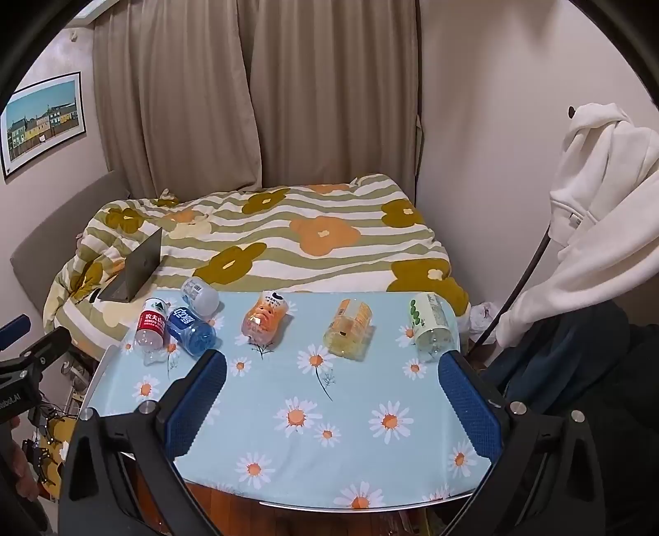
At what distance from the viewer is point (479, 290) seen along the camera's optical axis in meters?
0.884

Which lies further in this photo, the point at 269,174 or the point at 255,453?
the point at 269,174

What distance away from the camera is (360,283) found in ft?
2.277

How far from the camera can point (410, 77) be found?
1069 millimetres

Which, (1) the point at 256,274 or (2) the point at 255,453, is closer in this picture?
(2) the point at 255,453

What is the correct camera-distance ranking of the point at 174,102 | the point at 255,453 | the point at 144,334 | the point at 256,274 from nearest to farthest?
the point at 255,453 → the point at 144,334 → the point at 256,274 → the point at 174,102

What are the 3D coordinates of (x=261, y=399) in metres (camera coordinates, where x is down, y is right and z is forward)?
(0.183, -0.107, 0.351)

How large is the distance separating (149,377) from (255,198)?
1217mm

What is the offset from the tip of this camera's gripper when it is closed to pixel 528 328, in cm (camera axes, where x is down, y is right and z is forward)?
(2.1, 23.9, 10.3)

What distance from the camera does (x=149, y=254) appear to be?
864mm

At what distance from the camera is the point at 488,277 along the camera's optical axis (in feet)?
2.666

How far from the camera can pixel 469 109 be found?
745 mm

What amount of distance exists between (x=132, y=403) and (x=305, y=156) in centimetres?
155.4

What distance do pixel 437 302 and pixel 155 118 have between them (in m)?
1.928

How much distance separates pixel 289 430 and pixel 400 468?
16.6 centimetres

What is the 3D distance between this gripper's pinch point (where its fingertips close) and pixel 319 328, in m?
0.333

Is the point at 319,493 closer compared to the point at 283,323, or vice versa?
the point at 319,493

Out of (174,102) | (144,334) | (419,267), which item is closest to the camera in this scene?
(144,334)

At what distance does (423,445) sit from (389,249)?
0.727 metres

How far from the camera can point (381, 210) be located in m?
1.176

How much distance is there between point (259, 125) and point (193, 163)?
20.70 inches

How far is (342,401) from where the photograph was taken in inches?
13.74

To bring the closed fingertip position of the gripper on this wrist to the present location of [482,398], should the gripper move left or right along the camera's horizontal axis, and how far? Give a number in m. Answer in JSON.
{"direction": "right", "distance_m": 0.052}

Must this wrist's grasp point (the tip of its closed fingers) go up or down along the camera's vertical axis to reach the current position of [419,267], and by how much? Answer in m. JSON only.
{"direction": "up", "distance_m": 0.074}

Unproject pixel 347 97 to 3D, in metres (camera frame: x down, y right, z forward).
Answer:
(-1.118, 0.105, 1.251)

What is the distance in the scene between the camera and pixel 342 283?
27.67 inches

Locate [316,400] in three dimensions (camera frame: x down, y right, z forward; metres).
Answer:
(0.181, -0.021, 0.351)
